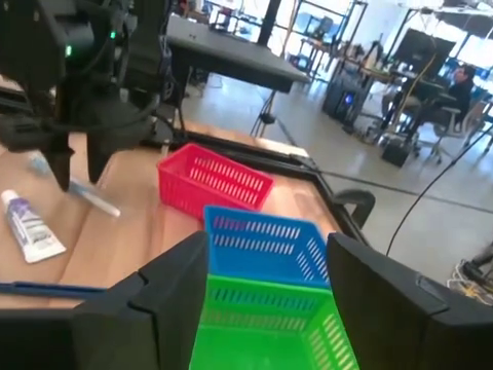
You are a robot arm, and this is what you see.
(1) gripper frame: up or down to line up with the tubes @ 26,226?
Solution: For pointing at the tubes @ 26,226, the required vertical shift in the gripper's frame is down.
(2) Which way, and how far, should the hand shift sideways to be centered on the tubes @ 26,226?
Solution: Roughly 23.6 cm left for the tubes @ 26,226.
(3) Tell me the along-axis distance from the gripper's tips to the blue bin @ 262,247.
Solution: 29.0 cm ahead.
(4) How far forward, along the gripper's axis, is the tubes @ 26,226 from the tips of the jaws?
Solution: About 20.9 cm, forward only.
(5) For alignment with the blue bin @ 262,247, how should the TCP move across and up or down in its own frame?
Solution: Move the gripper 1.4 cm right and 17.4 cm down.
